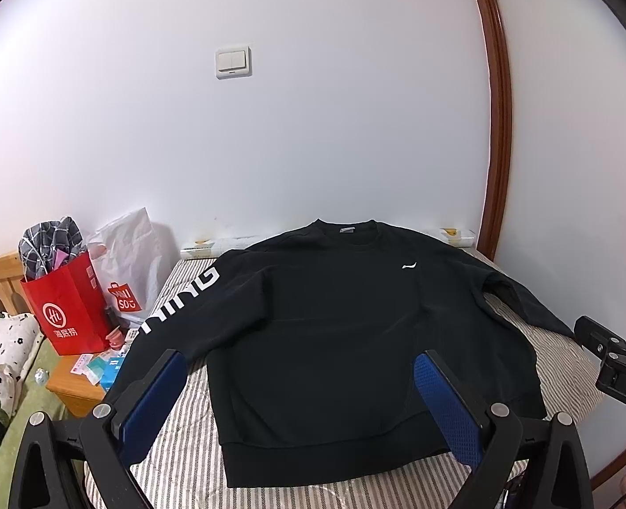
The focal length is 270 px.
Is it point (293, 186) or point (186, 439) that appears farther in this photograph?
point (293, 186)

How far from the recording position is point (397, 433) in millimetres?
272

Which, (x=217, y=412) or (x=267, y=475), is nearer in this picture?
(x=267, y=475)

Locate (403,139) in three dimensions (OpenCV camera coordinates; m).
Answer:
(0.253, -0.323, 0.683)

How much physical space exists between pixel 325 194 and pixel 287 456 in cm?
61.8

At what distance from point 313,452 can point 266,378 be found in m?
0.136

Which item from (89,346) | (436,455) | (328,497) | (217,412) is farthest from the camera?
(89,346)

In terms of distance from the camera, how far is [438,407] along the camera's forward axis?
0.081 metres

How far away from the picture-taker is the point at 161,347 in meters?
0.408

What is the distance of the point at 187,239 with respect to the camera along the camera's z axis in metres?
0.721

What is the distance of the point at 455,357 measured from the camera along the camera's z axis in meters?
0.362

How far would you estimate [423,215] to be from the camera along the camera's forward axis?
2.570 feet

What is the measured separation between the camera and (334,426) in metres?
0.292

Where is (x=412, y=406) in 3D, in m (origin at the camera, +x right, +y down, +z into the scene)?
(0.135, 0.198, 0.304)

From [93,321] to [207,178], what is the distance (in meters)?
0.501

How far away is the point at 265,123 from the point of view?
62.7 centimetres

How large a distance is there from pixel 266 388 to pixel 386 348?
7.82 inches

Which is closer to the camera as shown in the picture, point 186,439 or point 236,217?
point 186,439

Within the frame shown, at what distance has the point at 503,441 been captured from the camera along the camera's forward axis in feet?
0.155

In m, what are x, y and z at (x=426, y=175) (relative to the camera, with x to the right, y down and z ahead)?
(0.333, -0.235, 0.733)

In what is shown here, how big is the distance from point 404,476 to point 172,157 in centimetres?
80.4

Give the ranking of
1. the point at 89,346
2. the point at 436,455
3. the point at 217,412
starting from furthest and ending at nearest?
1. the point at 89,346
2. the point at 217,412
3. the point at 436,455

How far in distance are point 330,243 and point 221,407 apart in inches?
19.38
